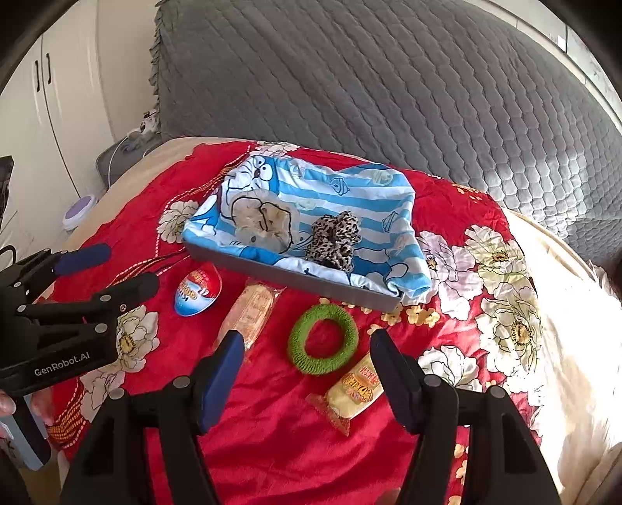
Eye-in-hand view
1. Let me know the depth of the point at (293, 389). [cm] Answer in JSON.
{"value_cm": 22}
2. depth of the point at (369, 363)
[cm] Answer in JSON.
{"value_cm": 22}
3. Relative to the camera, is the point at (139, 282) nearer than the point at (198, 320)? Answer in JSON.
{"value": true}
